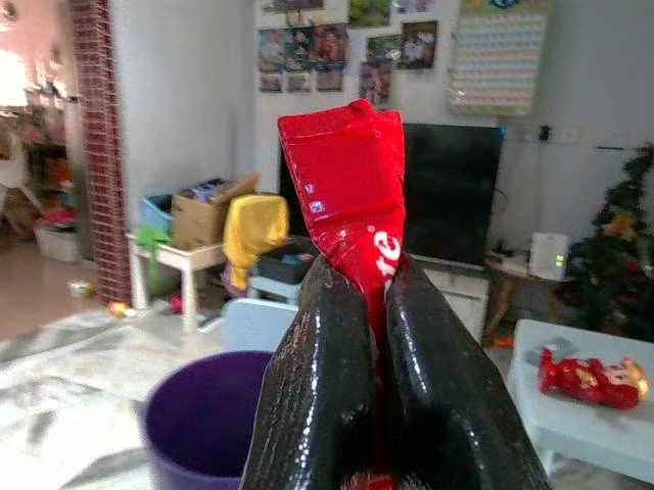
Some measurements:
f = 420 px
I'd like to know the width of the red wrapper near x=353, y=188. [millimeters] 23
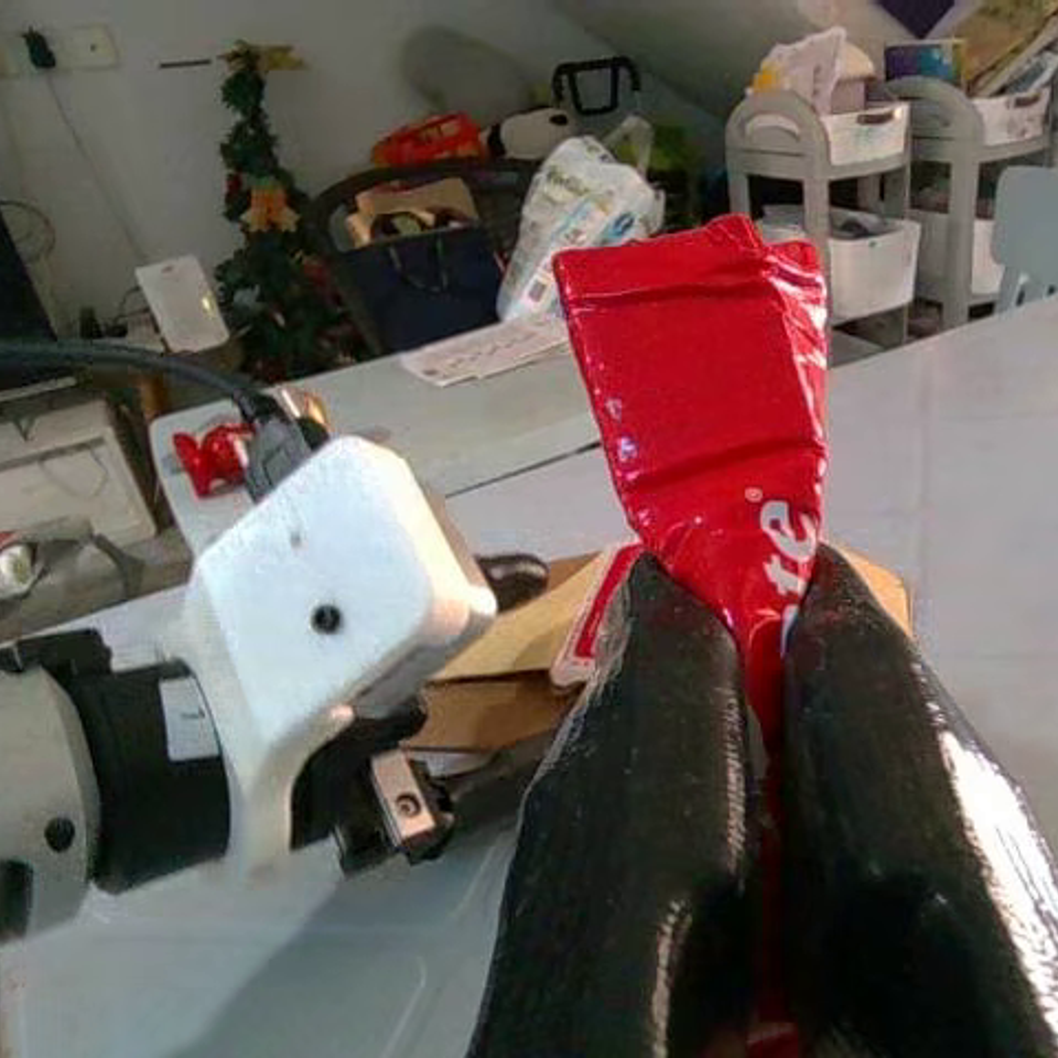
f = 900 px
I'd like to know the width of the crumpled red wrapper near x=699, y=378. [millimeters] 21
